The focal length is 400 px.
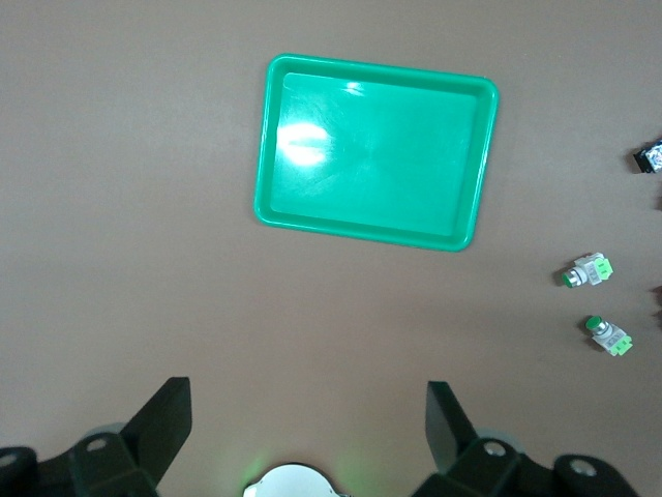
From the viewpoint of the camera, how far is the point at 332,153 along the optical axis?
0.620 m

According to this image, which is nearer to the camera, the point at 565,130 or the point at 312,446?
the point at 565,130

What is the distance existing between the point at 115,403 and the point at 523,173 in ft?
2.622

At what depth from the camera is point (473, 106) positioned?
594 millimetres

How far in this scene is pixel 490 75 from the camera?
58.6 cm

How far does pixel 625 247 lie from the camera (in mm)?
618

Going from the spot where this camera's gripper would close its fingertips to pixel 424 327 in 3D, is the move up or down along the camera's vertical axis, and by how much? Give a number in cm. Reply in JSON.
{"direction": "down", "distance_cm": 6.1}

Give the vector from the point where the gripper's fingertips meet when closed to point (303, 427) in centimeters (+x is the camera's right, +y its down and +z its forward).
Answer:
(-4.4, 24.5, 54.1)

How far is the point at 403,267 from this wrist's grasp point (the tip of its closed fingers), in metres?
0.497

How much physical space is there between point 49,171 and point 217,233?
0.297 meters

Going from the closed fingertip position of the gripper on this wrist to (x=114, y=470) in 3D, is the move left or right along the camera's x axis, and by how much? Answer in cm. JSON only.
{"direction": "left", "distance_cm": 4.0}

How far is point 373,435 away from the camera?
2.295ft

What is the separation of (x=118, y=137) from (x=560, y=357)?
80.1cm

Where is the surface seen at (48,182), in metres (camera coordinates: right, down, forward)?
(-0.474, -0.116, 0.657)

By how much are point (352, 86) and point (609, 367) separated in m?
0.612

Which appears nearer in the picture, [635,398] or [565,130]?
[565,130]

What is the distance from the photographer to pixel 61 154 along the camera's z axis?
647mm

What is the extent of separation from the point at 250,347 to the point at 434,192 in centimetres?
39.8

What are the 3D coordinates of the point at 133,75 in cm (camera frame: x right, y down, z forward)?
(-31.2, -27.6, 61.8)

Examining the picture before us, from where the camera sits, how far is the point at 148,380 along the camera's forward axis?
2.326 feet

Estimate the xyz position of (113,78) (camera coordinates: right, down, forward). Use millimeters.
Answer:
(-346, -273, 621)

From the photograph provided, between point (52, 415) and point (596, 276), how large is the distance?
963 mm

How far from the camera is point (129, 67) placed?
0.617 metres

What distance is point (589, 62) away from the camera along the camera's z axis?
57.5 cm
